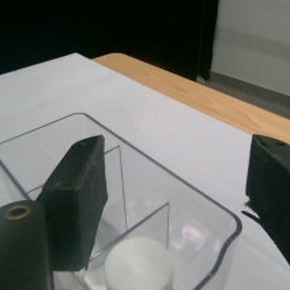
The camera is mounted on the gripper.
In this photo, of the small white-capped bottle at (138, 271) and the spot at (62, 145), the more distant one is the spot at (62, 145).
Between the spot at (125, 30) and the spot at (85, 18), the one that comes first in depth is the spot at (85, 18).
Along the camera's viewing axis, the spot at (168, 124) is 0.366 meters out.
